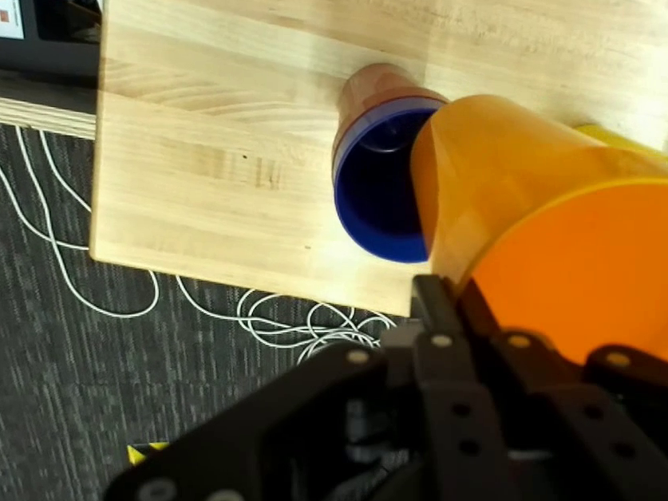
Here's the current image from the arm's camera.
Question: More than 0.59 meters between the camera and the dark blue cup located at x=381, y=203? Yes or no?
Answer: No.

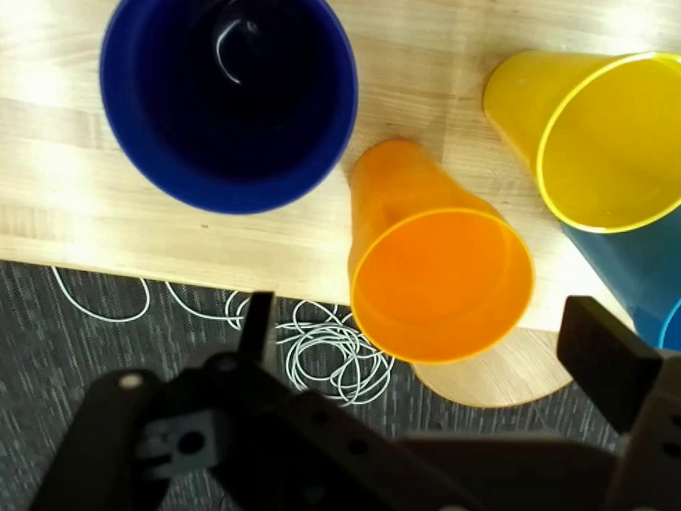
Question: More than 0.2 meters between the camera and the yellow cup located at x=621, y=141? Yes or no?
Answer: Yes.

